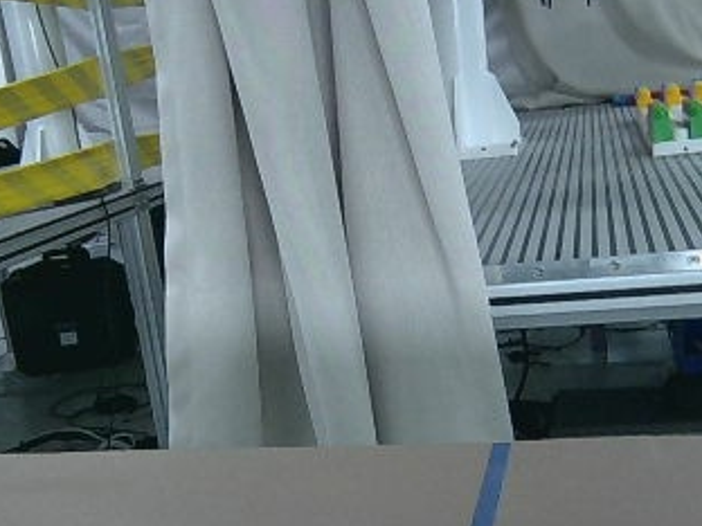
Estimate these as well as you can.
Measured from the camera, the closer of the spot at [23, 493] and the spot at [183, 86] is the spot at [23, 493].
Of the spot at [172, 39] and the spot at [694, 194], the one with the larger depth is the spot at [694, 194].
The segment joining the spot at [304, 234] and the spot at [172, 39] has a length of 238 mm.
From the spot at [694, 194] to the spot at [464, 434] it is 558 mm.
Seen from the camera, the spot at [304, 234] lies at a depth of 1059 mm.
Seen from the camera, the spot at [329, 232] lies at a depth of 1068 mm.
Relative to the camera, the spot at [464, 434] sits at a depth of 1106 mm.
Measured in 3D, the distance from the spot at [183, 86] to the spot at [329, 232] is 210 mm.
